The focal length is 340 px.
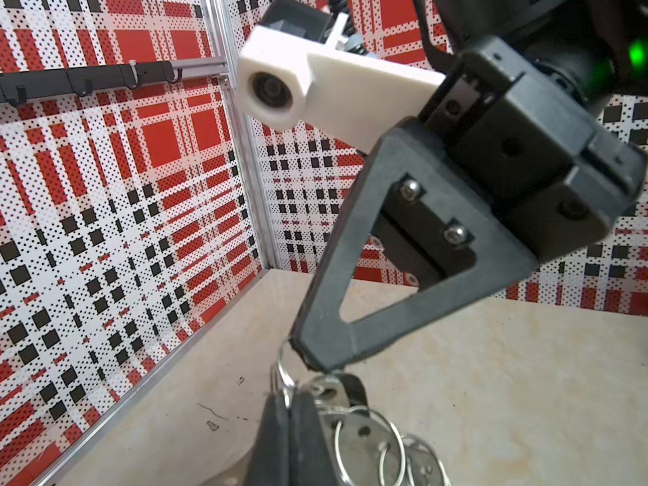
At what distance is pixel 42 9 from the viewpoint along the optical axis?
39.8 cm

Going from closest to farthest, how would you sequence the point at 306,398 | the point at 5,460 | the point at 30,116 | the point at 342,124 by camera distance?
1. the point at 306,398
2. the point at 342,124
3. the point at 30,116
4. the point at 5,460

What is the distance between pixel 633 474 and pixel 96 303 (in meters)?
0.690

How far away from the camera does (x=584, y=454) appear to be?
392 millimetres

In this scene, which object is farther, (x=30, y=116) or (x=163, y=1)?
(x=163, y=1)

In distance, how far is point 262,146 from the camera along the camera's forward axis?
0.767m

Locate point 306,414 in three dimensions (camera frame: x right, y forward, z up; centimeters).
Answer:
(-0.5, 8.6, -3.9)

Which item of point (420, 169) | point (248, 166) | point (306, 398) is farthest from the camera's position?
point (248, 166)

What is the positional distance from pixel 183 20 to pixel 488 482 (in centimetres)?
79.1

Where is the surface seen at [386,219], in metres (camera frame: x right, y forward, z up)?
(0.025, 0.141, 0.009)

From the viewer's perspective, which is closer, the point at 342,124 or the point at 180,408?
the point at 342,124

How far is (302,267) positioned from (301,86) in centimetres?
74.8

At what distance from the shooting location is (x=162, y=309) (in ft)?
2.089

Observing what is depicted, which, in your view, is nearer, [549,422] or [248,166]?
[549,422]

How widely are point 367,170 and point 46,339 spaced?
0.557m

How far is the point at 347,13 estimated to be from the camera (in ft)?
0.523

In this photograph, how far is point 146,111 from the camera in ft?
1.813

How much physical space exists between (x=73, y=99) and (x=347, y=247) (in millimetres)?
534

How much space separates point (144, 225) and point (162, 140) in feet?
0.494

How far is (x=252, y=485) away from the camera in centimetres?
6.7

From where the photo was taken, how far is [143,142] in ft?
1.825

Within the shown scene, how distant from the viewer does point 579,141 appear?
10.5 centimetres

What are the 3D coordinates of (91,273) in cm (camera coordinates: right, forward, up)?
(-37.0, 50.5, -4.5)
